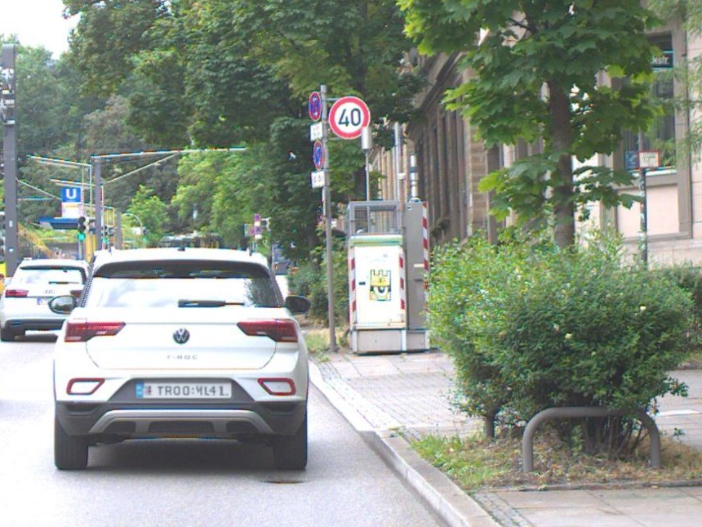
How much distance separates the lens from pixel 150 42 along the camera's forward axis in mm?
60342

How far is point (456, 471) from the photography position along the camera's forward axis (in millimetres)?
17579

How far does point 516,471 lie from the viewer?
16512 millimetres

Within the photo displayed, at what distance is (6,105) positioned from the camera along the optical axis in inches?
3045

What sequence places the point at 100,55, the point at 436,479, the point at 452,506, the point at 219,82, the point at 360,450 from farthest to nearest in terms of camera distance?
the point at 100,55
the point at 219,82
the point at 360,450
the point at 436,479
the point at 452,506

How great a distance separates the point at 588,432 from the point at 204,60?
41035 millimetres

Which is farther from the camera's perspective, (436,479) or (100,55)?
(100,55)

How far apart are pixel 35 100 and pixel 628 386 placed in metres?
59.4

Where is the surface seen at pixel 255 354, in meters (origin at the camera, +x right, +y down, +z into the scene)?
(-0.63, 0.60, 18.42)

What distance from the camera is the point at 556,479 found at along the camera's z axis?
15.8 meters

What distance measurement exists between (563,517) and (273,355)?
446 cm

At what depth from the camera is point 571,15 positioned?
16.8 metres

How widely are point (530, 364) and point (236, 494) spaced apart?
8.23 ft

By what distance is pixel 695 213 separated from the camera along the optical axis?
3686cm

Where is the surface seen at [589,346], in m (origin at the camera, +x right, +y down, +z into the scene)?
(1.34, 0.47, 15.80)

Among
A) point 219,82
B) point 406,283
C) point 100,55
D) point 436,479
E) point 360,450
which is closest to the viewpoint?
point 436,479

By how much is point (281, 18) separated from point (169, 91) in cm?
2030

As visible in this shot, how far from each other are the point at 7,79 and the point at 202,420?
197 ft

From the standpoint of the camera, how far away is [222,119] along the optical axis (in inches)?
2623

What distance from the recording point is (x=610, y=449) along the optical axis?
16101 mm

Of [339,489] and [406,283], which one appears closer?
[339,489]

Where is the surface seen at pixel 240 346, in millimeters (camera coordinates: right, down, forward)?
(-726, 537, 18389)

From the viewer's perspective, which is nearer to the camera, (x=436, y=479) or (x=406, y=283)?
(x=436, y=479)
